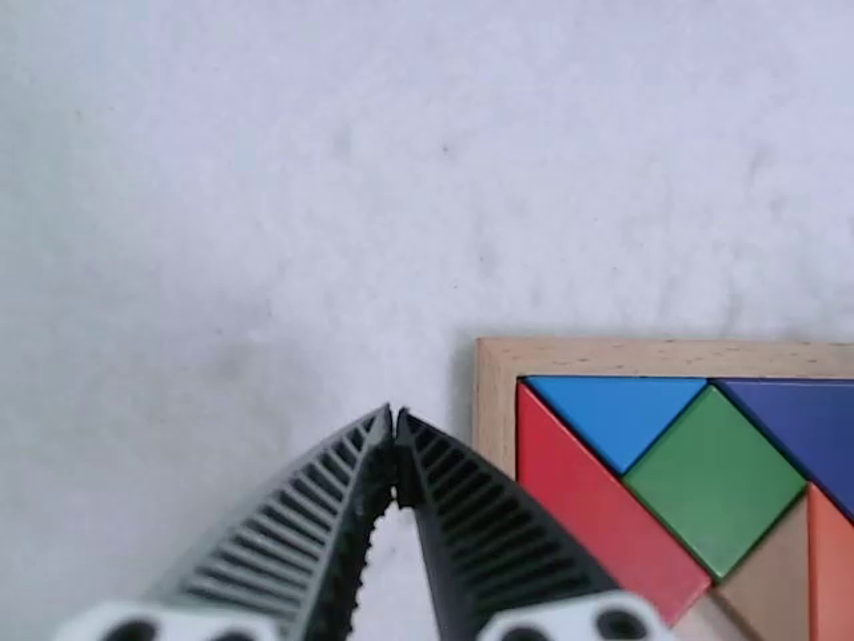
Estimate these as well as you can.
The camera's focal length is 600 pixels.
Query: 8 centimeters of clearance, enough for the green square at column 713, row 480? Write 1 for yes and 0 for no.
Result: 1
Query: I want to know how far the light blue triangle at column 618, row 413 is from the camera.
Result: Approx. 15.0 centimeters
